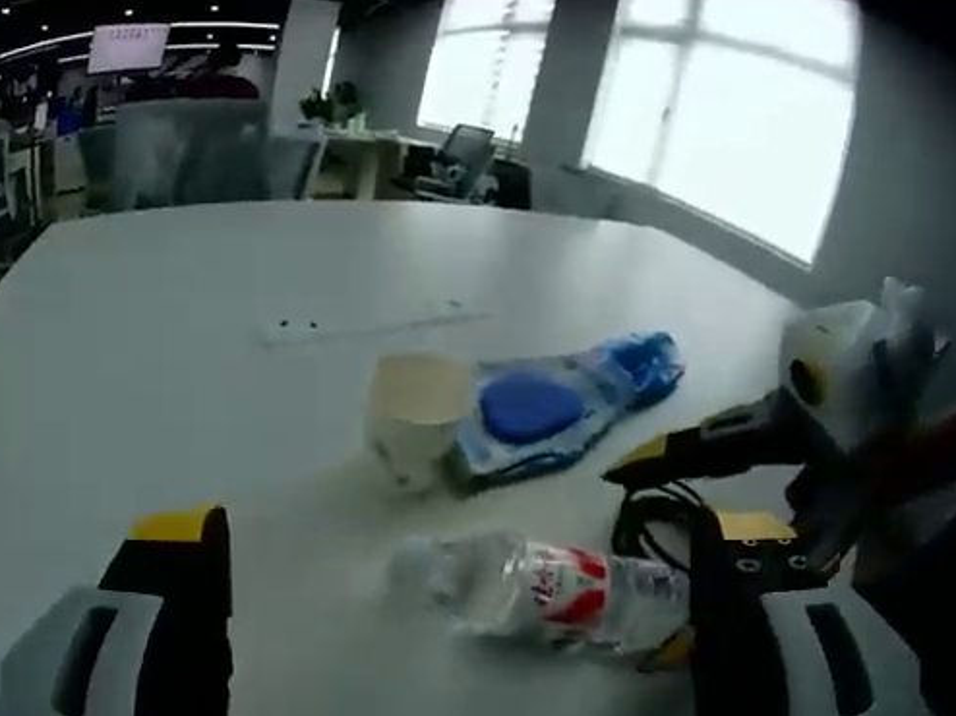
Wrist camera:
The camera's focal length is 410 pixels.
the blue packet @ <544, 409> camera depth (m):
0.35
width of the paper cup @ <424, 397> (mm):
54
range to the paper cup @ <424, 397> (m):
0.25
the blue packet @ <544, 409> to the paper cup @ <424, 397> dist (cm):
14
